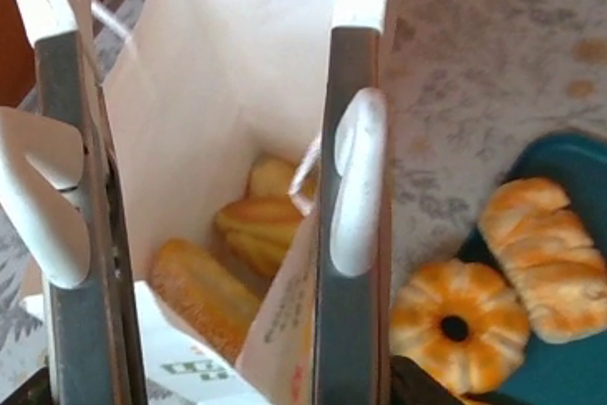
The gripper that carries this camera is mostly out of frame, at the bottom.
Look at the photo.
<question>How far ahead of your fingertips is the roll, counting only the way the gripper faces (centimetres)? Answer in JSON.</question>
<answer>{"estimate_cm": 27.7}</answer>
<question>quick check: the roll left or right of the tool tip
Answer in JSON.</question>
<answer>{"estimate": "right"}</answer>
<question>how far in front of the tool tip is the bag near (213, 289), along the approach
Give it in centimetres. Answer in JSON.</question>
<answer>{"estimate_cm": 23.2}</answer>
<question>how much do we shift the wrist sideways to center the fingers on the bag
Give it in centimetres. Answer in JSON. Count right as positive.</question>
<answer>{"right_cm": -0.2}</answer>
